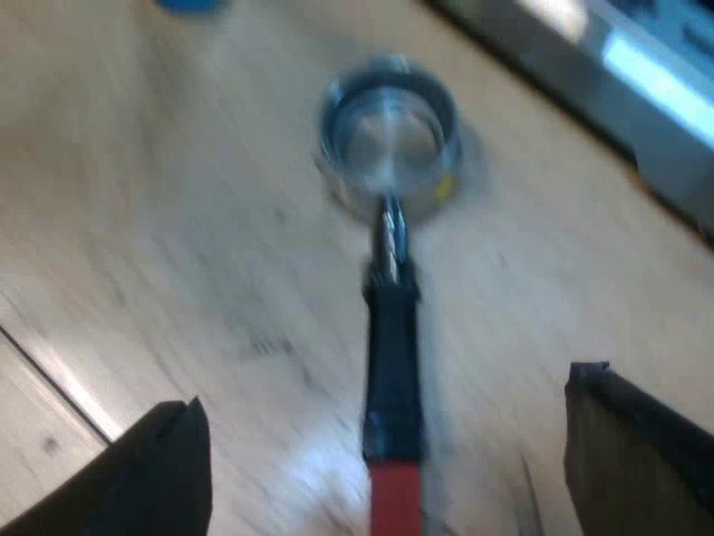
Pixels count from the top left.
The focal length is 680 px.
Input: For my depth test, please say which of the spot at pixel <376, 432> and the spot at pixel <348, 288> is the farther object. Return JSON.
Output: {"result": "spot at pixel <348, 288>"}
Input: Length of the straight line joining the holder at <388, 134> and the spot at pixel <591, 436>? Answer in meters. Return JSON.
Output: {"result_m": 0.226}
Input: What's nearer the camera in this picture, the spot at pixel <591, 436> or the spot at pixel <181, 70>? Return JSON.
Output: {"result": "spot at pixel <591, 436>"}
